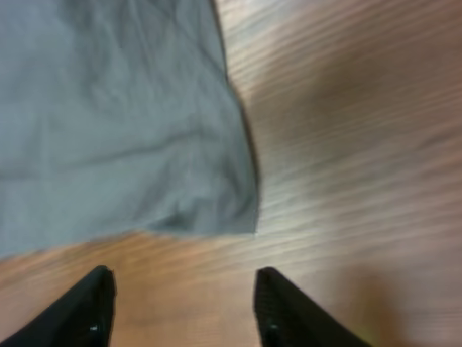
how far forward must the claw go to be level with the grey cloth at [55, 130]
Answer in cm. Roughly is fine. 16 centimetres
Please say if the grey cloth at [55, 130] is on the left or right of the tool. Left
